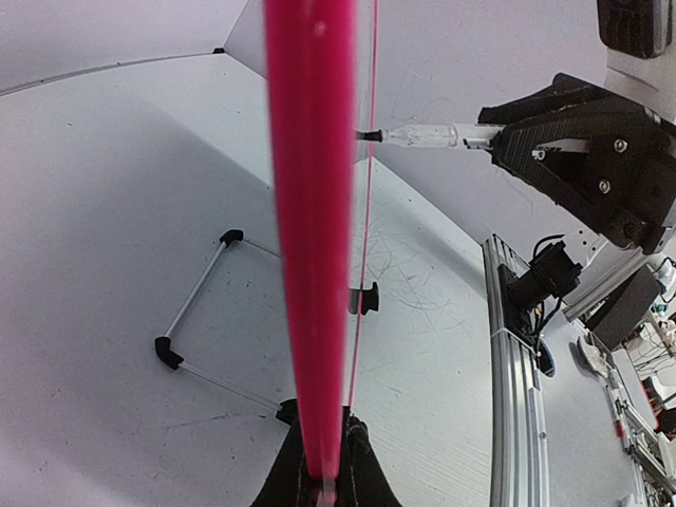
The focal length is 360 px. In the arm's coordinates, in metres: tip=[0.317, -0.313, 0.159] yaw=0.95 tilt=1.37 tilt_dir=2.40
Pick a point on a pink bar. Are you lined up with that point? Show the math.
Pink bar: at (311, 50)
Spot straight below the gripper: (202, 497)
Offset right in the picture ≈ -0.049 m, ignoring height (the point only appears right of the landing spot because of the viewpoint)
Offset up in the picture ≈ -0.008 m, ignoring height (the point only appears above the landing spot because of the viewpoint)
Picture right, in the arm's axes = (cos(yaw), sin(yaw)) = (cos(0.95), sin(0.95)) = (0.582, 0.813)
Picture up, in the arm's axes = (-sin(yaw), cos(yaw)) = (-0.813, 0.582)
Move = offset right * picture right + offset up * picture up = -0.049 * (0.582, 0.813) + (-0.008) * (-0.813, 0.582) = (-0.022, -0.044) m
New position = tip + move = (0.317, -0.313) + (-0.022, -0.044) = (0.295, -0.357) m
Length of the move = sqrt((-0.022)^2 + (-0.044)^2) = 0.049 m
Lined up (within 0.02 m)? 0.049 >= 0.02, so no
